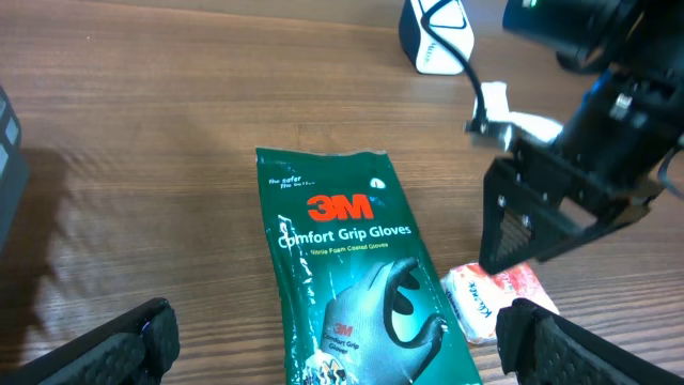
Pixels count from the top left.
Operator: What is the depth value of the glove pack at pixel (342, 247)? Report lengths in centimeters.
Robot: 27.5cm
Operator: Within 4.9cm, is the end effector aimed at the glove pack at pixel (342, 247)? Write 1 for yes and 0 for no.
Robot: 0
